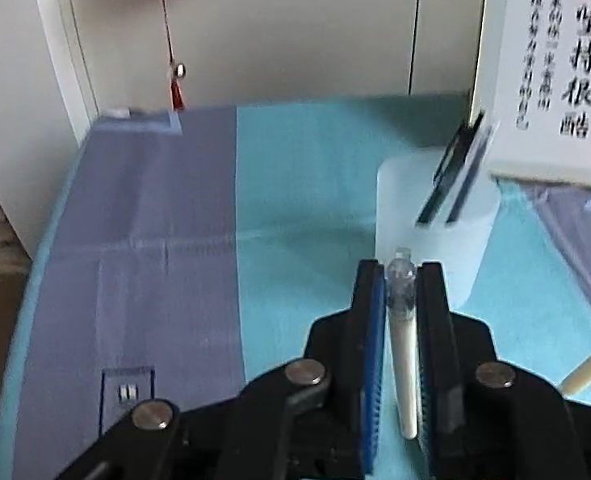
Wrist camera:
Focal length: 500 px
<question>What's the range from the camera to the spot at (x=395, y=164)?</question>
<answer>11.8 inches</answer>
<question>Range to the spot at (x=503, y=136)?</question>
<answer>15.7 inches</answer>
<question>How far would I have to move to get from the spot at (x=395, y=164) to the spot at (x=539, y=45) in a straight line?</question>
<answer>7.7 inches</answer>
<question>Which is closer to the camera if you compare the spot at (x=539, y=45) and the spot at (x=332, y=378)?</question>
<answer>the spot at (x=332, y=378)</answer>
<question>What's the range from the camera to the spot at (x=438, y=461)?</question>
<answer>2.7 inches</answer>
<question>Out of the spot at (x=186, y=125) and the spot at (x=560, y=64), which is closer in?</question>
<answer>the spot at (x=560, y=64)</answer>
